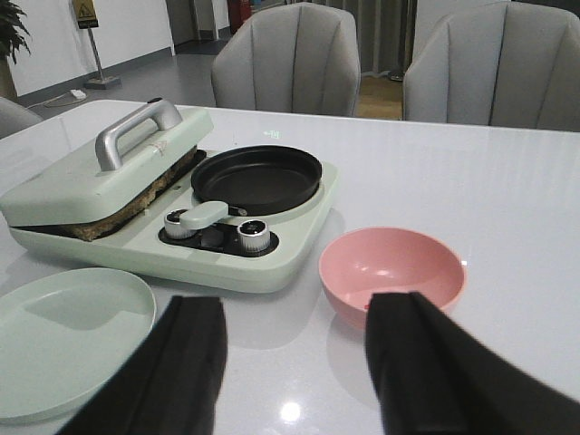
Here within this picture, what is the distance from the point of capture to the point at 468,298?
1.484 ft

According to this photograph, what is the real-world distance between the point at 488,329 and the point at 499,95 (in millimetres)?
994

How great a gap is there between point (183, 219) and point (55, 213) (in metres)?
0.15

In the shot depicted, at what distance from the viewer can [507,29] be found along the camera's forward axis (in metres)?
1.20

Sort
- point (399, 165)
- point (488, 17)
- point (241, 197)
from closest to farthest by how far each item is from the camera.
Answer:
point (241, 197) < point (399, 165) < point (488, 17)

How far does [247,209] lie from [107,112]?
0.72 metres

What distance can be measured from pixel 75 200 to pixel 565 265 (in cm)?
52.2

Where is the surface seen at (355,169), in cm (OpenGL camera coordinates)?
(10.2, 6.3, -72.4)

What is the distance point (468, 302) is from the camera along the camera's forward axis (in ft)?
1.47

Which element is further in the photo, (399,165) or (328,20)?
(328,20)

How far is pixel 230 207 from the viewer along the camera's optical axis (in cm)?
49.6

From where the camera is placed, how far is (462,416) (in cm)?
7.4

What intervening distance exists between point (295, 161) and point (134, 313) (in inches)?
11.01

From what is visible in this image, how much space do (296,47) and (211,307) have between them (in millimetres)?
1390

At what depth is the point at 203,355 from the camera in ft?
0.29

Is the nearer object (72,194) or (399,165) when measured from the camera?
(72,194)

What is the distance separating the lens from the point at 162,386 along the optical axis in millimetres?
77

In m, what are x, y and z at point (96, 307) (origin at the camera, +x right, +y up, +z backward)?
(-0.205, -0.104, -0.465)

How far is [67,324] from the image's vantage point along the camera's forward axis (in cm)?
44.8

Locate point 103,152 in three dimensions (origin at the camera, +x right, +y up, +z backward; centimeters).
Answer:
(-20.1, 5.8, -47.2)

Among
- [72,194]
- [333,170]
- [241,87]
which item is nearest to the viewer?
[72,194]

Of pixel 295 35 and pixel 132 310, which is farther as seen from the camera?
pixel 295 35

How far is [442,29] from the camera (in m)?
1.21
